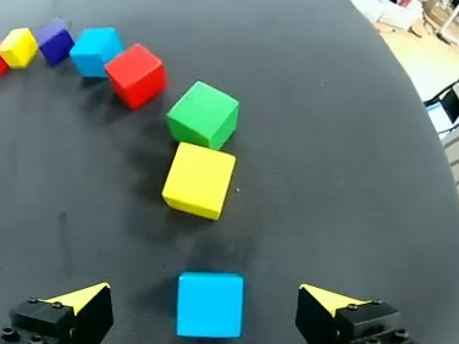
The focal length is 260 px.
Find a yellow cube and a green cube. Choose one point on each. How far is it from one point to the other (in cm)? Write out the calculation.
Yellow cube: pixel (200, 171), depth ≈ 13.0 cm
Green cube: pixel (204, 118), depth ≈ 13.8 cm
Offset in the image plane ≈ 3.0 cm
Depth offset = 13.8 − 13.0 = 0.8 cm
Distance = √(offset in the image plane² + depth offset²) = √(3.0² + 0.8²) = 3.1 cm
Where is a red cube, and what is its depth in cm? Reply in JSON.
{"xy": [136, 72], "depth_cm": 14.9}
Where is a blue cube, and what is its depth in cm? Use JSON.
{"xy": [209, 295], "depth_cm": 11.5}
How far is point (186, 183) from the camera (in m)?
0.128
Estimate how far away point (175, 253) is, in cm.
14.9
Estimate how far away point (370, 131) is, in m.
0.169
